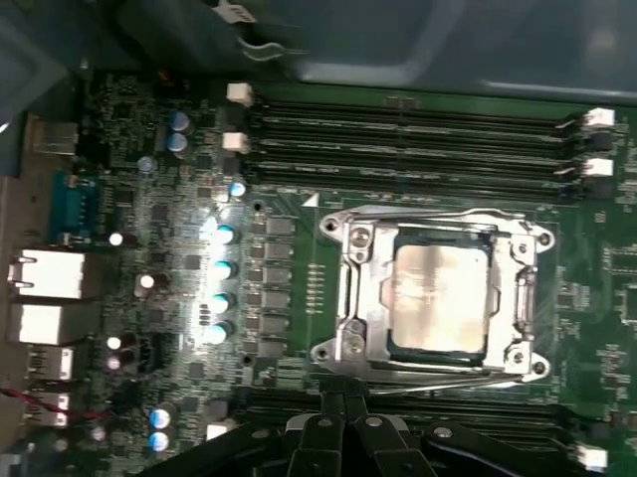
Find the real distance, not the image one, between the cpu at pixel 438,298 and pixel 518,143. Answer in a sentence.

That's roughly 7.8 cm.

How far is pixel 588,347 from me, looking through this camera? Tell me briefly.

Maybe 17.3 cm.

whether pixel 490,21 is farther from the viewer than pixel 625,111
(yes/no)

No

